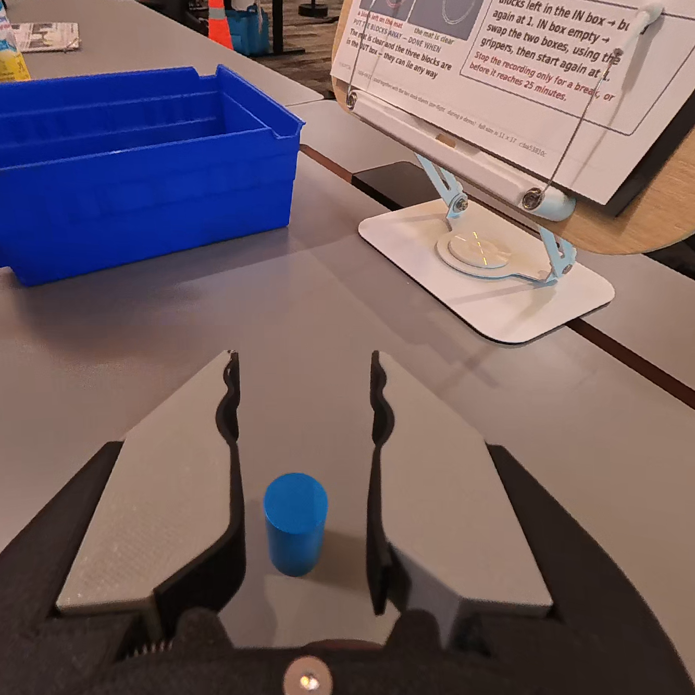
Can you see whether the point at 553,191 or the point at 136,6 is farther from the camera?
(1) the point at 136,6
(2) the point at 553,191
1
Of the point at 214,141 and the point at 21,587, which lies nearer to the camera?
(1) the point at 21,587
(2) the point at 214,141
1
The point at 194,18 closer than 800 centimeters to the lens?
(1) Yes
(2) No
1
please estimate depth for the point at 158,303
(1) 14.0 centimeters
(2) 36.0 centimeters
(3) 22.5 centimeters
2
